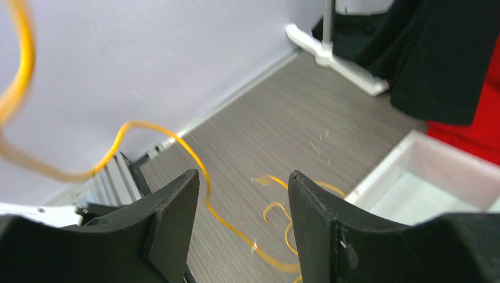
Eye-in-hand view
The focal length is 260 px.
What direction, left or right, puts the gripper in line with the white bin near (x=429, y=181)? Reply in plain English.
Right, judging by the image.
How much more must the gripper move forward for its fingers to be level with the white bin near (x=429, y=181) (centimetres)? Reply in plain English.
11.1 cm ahead.
